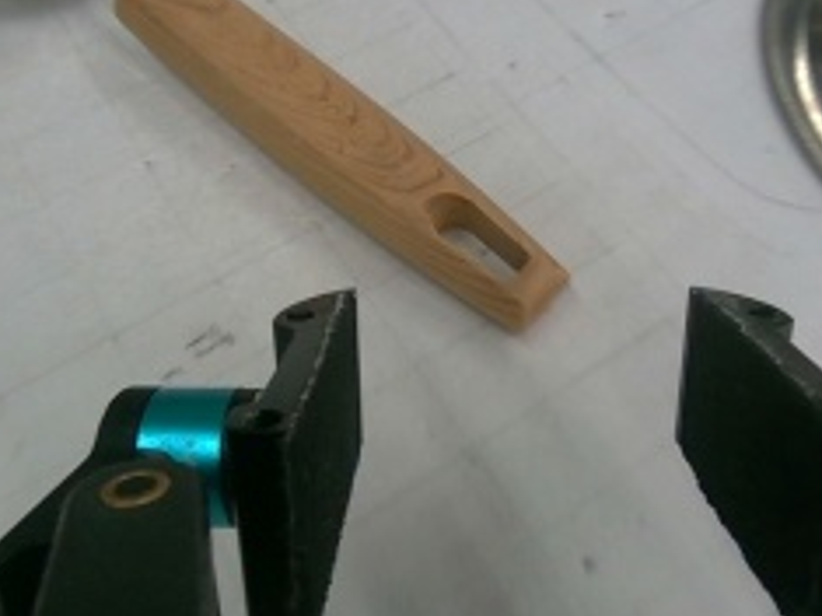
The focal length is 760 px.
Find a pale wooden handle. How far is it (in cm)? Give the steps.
Position in the image: (316, 124)
Opposite edges: (301, 181), (366, 98)
Size in the image = √((366 - 301)² + (181 - 98)²) = 105 px
Real size ≈ 2.2 cm
Distance from the camera = focal length · real size / size in the image = 760 · 2.2 / 105 = 15.9 cm
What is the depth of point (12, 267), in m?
0.160
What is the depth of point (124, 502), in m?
0.065
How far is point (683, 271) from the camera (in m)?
0.158
